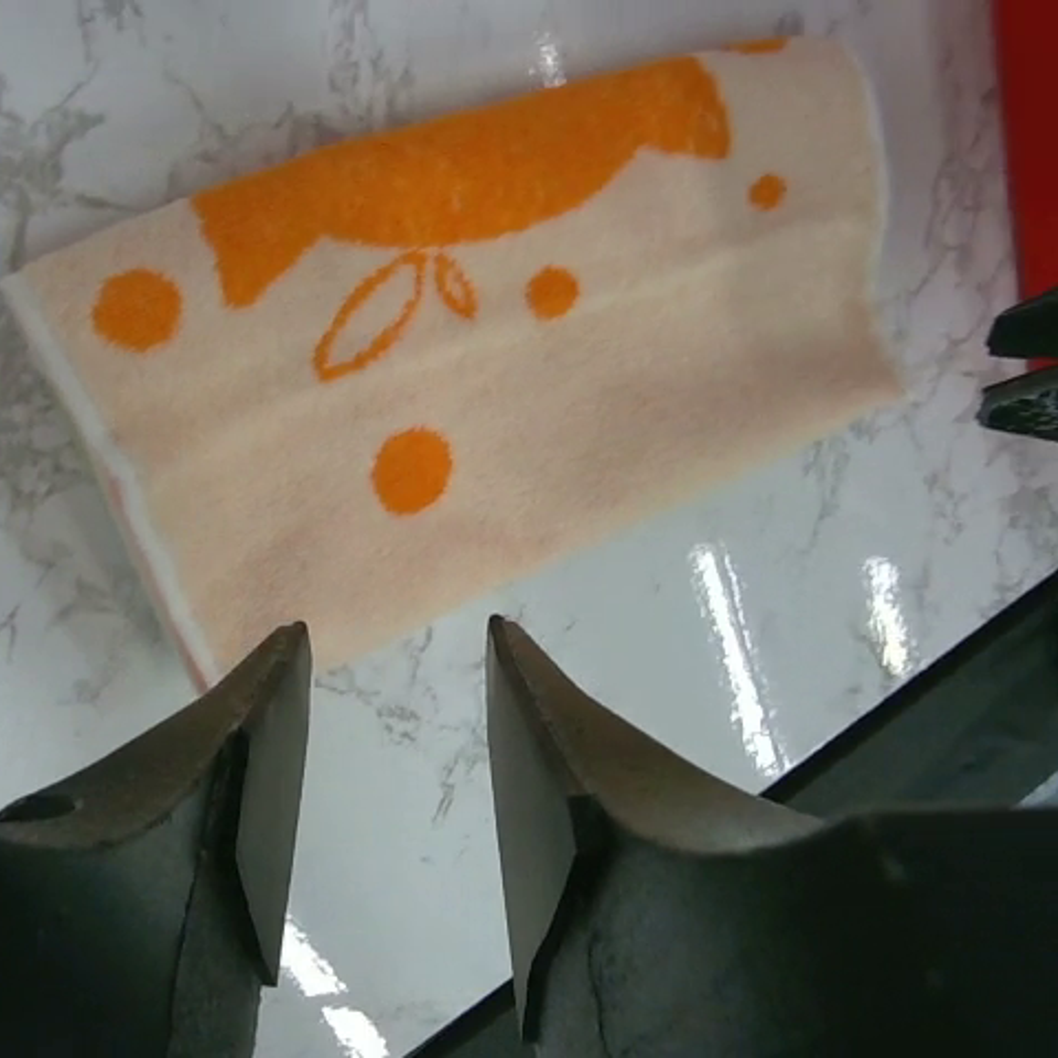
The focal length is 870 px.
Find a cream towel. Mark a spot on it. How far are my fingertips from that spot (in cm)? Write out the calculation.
Where the fingertips would meet: at (393, 640), depth ≈ 14.9 cm
Cream towel: at (382, 373), depth ≈ 23.3 cm
Ahead = object depth - fingertip depth = 23.3 - 14.9 = 8.4 cm
Right of the fingertips ≈ -0.4 cm
Down from the fingertips ≈ -6.1 cm
Distance = √(ahead² + right² + down²) = √(8.4² + (-0.4)² + (-6.1)²) = 10.4 cm
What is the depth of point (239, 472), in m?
0.22
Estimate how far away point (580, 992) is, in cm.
6.9
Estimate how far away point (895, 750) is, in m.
0.40
